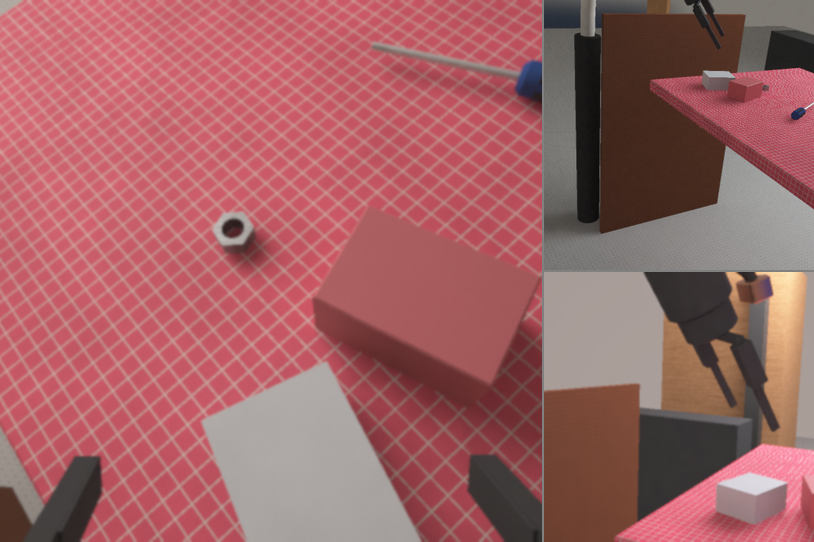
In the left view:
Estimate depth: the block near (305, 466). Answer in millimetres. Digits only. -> 202
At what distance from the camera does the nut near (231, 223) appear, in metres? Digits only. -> 0.285
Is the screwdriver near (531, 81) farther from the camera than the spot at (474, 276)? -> yes
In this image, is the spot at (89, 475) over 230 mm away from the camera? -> no
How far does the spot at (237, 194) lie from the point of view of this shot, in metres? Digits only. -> 0.299
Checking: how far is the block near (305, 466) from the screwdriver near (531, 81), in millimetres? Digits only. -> 229
